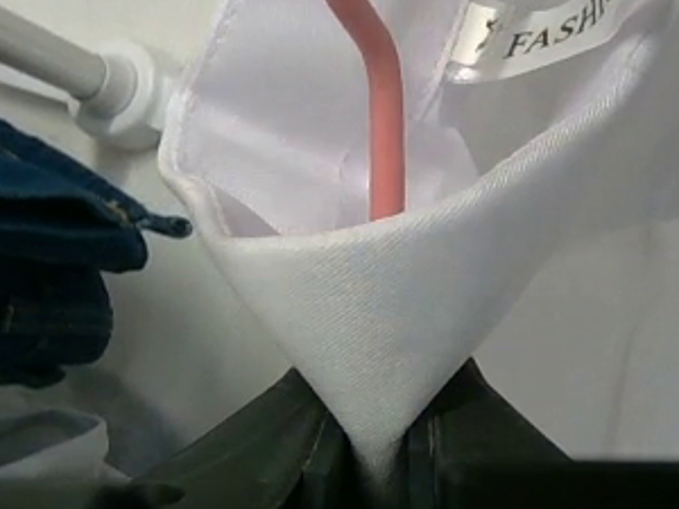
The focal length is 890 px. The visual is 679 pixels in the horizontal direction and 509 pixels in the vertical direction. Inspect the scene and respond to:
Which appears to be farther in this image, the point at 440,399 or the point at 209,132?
the point at 209,132

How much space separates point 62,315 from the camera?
0.344 meters

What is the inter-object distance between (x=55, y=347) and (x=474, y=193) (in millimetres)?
289

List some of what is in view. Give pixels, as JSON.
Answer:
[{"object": "salmon-pink hanger", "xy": [376, 78]}, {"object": "neck label", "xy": [569, 16]}]

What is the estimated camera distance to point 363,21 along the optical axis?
119 mm

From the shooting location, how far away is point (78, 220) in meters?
0.275

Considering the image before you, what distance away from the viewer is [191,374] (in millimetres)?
458

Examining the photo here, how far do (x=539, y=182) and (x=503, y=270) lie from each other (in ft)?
0.034

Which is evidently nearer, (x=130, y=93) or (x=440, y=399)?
(x=440, y=399)

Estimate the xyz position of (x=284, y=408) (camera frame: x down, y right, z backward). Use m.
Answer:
(0.017, -0.006, -0.102)

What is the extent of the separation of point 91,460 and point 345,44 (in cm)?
26.2

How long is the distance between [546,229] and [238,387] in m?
0.361

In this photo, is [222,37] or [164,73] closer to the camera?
[222,37]

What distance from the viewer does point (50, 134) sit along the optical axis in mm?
519

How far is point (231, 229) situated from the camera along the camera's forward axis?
0.343 ft

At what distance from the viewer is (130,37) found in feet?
1.690

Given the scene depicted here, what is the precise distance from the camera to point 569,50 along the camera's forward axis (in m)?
0.121

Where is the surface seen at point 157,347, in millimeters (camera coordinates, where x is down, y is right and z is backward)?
(48, -93, -468)
